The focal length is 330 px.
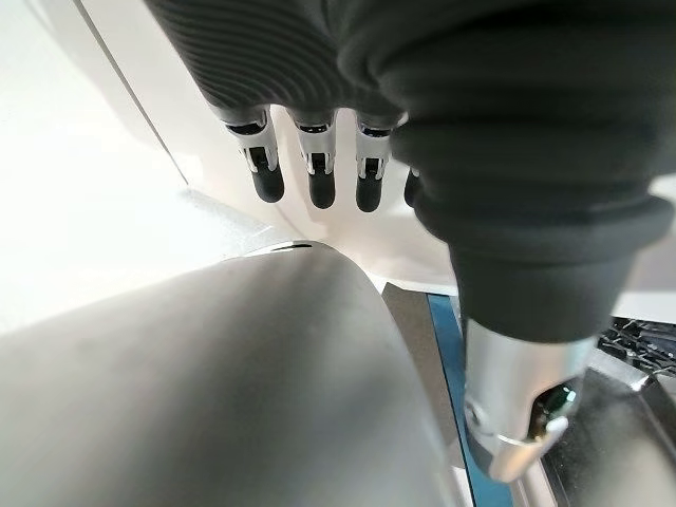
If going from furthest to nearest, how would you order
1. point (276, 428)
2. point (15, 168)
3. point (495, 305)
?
point (15, 168), point (276, 428), point (495, 305)

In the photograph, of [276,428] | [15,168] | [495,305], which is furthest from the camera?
[15,168]

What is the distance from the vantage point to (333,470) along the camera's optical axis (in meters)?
0.086

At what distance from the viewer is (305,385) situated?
0.104m

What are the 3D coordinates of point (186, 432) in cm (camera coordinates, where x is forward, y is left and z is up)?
(8.9, 4.2, -4.3)

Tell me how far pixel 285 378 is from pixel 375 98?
8.8 cm

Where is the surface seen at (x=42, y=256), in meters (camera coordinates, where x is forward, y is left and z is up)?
(0.547, 0.500, 0.027)

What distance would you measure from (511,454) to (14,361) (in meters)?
0.166

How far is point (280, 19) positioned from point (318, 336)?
92mm

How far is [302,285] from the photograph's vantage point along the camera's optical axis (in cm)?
14.9

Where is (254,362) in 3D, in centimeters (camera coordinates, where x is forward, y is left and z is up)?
(11.0, 3.0, -3.0)

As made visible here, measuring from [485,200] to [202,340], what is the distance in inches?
4.17

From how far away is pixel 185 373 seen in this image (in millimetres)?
106

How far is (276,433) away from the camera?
0.298 ft

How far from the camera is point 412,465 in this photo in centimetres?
9.7

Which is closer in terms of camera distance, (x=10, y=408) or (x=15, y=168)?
(x=10, y=408)

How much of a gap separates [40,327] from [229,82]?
5.30 inches

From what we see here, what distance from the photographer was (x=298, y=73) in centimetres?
8.2

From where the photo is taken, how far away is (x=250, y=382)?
0.104 m

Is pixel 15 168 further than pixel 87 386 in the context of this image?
Yes

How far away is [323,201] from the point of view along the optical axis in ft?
0.622

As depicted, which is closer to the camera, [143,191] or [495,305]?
[495,305]

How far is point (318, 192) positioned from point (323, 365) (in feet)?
0.341
